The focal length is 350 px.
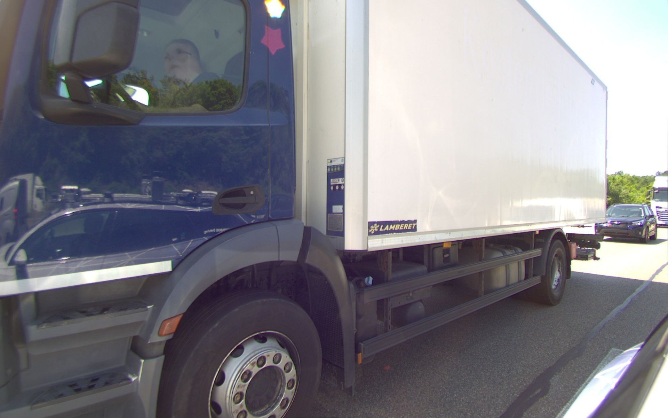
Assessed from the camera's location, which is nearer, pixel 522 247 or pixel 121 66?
pixel 121 66

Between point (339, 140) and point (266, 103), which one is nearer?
point (266, 103)

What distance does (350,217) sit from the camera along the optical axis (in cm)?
250

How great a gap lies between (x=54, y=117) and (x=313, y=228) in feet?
5.89

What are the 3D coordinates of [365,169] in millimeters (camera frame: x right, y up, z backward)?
(249, 239, -2417)

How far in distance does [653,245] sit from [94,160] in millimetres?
18429

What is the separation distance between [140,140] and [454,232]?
255 centimetres

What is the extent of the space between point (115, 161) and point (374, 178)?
157 cm

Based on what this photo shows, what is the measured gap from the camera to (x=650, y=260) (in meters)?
9.64

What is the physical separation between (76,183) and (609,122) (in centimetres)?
925

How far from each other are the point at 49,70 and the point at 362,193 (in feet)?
5.83

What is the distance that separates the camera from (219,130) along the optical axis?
5.94 feet

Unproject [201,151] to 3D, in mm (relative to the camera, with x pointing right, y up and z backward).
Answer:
(-662, 269, -1789)

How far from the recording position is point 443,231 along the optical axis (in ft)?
9.79

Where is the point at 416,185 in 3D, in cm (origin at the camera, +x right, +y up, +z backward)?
(71, 15, -280)

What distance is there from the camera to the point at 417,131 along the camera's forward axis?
9.20 ft

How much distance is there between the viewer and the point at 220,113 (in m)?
2.08

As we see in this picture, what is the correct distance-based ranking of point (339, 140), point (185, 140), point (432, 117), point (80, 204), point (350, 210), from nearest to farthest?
point (80, 204) → point (185, 140) → point (350, 210) → point (339, 140) → point (432, 117)

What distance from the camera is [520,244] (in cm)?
520

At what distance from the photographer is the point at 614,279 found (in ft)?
23.4

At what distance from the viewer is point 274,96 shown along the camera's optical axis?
2.08 meters

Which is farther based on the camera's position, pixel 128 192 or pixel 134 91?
pixel 128 192

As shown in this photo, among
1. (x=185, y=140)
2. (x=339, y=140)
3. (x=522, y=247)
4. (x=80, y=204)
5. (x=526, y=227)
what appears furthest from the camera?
(x=522, y=247)
